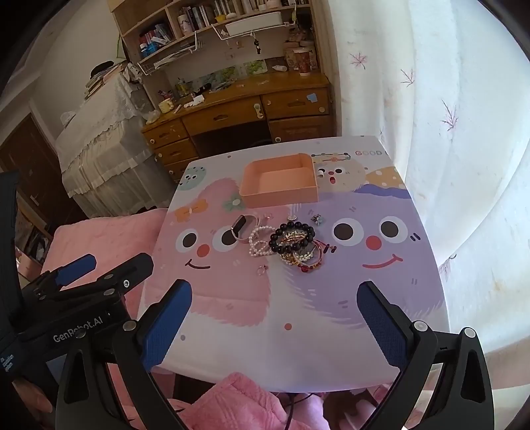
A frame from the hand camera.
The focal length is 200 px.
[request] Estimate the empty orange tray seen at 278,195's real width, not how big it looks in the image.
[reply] Around 191 millimetres across.
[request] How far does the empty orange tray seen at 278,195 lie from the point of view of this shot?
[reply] The empty orange tray seen at 278,195 sits about 452 millimetres away.
